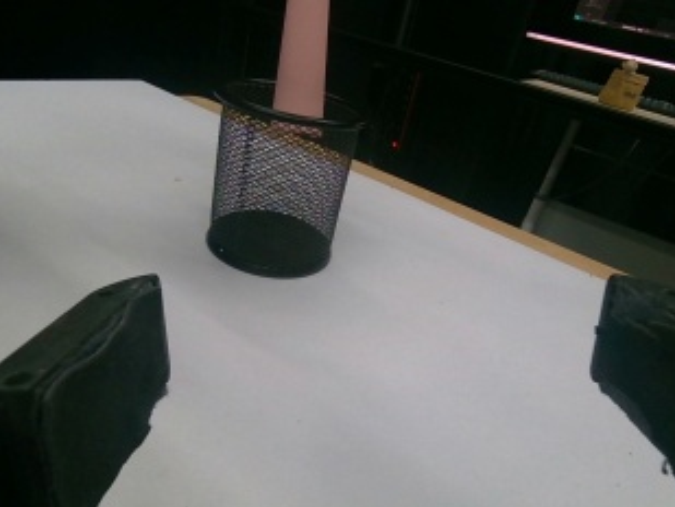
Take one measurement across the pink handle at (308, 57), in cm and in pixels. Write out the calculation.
Actual size ≈ 2.6 cm
Edges: (281, 56), (327, 59)
Size in the image = √((327 - 281)² + (59 - 56)²) = 46 px
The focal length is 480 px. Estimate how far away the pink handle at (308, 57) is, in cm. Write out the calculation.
Depth = focal length · actual size / size in the image = 480 · 2.6 / 46 = 27.1 cm
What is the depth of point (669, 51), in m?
1.319
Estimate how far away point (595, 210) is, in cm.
159.5
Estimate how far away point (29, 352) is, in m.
0.060
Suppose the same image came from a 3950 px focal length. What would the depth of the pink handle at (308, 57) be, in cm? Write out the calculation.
Depth = focal length · actual size / size in the image = 3950 · 2.6 / 46 = 223.3 cm
